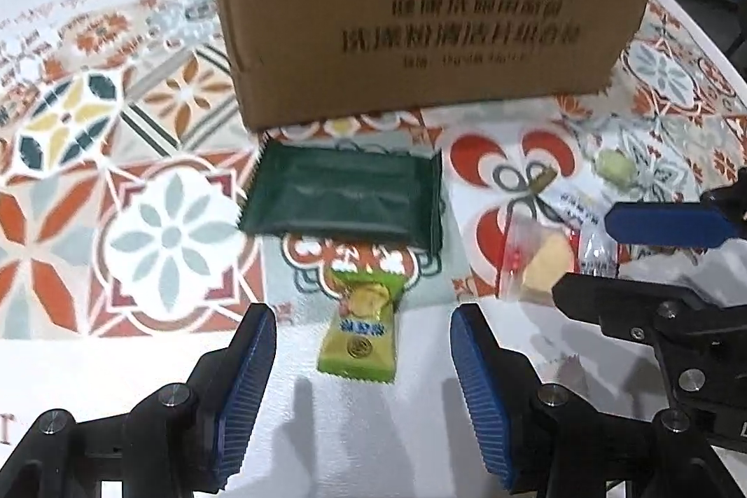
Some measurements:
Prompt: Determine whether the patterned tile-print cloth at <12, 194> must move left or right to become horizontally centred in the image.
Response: Right.

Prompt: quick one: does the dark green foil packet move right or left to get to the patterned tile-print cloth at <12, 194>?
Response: Left.

